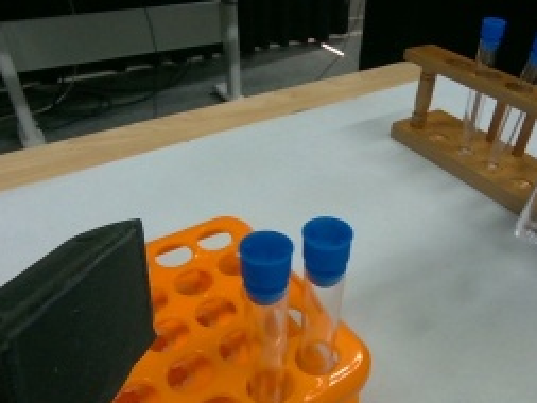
The blue cap near [266, 247] measures 14 mm across.
The longest visible dimension of the blue cap near [266, 247] is 22 mm.
